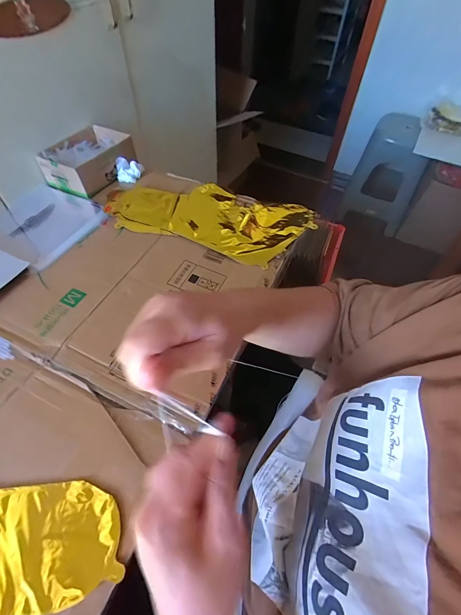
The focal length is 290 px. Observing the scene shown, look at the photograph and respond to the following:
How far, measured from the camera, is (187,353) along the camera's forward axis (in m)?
0.195

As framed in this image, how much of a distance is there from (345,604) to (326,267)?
0.891 m

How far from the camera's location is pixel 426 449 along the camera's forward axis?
0.207 meters

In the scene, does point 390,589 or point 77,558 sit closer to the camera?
point 390,589

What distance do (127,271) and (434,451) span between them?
1.665 feet

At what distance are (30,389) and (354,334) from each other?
0.432m

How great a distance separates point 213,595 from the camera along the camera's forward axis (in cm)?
16.9

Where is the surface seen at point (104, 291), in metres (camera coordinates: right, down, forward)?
(-0.222, -0.028, 0.518)

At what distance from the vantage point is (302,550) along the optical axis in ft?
0.756

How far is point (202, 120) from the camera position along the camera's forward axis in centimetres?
145.8

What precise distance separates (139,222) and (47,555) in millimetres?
545

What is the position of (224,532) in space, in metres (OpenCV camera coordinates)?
(-0.004, 0.138, 0.180)

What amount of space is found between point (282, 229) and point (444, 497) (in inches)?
20.67

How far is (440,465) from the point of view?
7.63 inches

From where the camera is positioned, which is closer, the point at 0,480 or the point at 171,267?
the point at 0,480

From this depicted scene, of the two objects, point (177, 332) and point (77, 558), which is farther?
point (77, 558)

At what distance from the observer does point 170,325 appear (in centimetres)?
18.9

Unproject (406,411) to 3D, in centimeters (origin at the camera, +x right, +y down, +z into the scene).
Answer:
(13.6, 7.9, 22.6)

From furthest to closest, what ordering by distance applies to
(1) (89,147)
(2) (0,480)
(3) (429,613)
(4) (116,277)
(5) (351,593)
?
(1) (89,147)
(4) (116,277)
(2) (0,480)
(5) (351,593)
(3) (429,613)

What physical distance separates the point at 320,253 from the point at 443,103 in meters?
1.905

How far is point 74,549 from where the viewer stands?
0.309 m

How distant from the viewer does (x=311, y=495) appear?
10.22 inches

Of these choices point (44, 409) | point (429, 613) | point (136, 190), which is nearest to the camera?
point (429, 613)
